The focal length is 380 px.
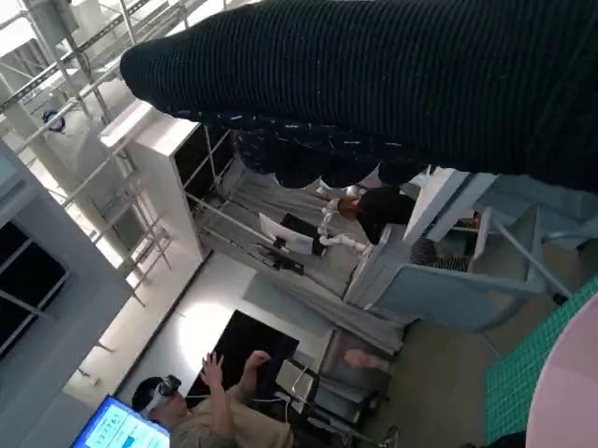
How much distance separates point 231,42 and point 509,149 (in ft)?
0.185

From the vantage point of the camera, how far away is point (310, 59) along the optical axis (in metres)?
0.070

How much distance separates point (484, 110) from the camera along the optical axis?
0.205ft

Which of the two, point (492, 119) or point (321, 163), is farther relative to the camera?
point (321, 163)

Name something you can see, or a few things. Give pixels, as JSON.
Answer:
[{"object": "person", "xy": [202, 414]}]

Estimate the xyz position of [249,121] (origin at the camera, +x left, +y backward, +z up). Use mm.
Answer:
(11, -83, 22)

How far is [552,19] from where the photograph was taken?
2.18 inches

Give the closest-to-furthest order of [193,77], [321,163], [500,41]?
[500,41] → [193,77] → [321,163]

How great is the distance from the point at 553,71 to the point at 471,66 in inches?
0.45

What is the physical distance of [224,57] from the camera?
0.077 metres

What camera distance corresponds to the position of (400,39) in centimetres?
6.5

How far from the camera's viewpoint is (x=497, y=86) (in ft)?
0.197

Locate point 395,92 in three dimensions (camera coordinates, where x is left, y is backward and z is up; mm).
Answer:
(-17, -67, 23)

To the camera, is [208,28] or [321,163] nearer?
[208,28]

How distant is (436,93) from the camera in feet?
0.211

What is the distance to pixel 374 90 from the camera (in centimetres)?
6.8

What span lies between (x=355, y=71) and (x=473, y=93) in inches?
0.81
